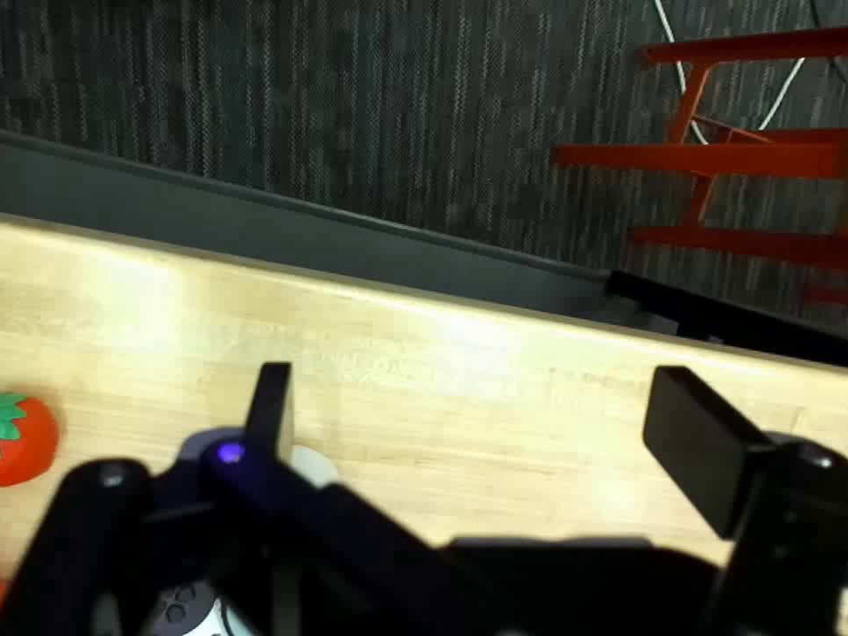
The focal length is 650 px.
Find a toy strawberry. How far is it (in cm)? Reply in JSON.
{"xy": [8, 440], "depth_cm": 32.2}
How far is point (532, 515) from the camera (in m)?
0.424
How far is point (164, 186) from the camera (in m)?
1.276
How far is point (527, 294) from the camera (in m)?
1.453
